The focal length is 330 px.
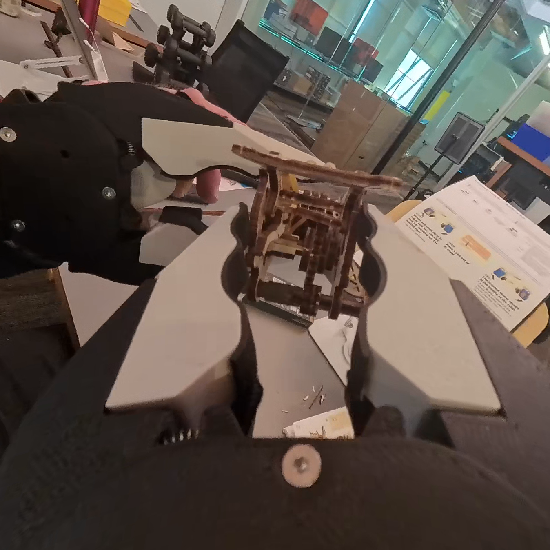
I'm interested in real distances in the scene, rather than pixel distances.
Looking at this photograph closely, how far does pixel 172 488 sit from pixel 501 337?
71 mm

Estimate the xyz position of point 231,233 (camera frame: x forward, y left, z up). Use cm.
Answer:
(11.1, 1.4, 1.5)

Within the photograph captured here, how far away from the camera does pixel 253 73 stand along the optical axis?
157.0 centimetres

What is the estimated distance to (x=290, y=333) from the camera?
2.234 ft

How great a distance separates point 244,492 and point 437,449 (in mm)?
30

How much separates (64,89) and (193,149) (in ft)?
0.183

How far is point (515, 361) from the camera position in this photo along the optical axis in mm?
68

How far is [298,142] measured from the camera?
13.105 ft

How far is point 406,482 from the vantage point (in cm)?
5.0

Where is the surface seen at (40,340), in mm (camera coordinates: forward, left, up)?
(486, 309, -81)

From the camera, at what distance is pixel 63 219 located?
161 millimetres

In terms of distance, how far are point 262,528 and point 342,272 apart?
3.87 inches

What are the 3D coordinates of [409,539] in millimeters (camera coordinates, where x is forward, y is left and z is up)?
(45, -18, -34)

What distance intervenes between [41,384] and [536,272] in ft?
2.641

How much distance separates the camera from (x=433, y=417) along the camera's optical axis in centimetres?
6.3

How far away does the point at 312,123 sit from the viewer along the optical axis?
455.0 centimetres

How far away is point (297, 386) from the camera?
1.978 feet

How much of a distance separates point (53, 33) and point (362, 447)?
62.25 inches
